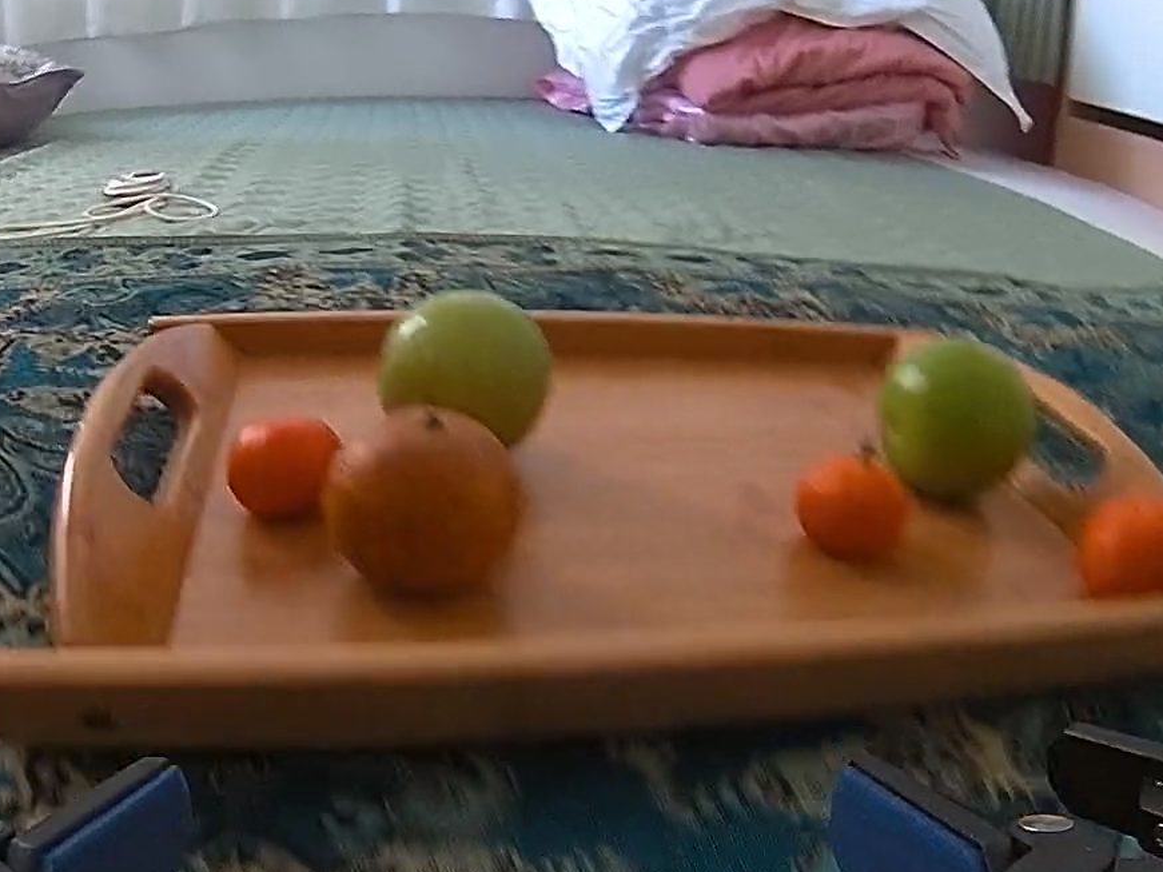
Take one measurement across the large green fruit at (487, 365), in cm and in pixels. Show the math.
Real span ≈ 5.6 cm
Endpoints: (386, 335), (549, 384)
Apparent span = √((549 - 386)² + (384 - 335)²) = 170 px
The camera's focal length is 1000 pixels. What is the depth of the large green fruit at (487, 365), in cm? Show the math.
Distance = focal length × real span / apparent span = 1000 × 5.6 / 170 = 32.9 cm
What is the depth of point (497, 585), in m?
0.28
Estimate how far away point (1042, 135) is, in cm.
159.3
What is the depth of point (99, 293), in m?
0.53
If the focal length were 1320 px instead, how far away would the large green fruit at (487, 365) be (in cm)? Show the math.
Distance = focal length × real span / apparent span = 1320 × 5.6 / 170 = 43.5 cm
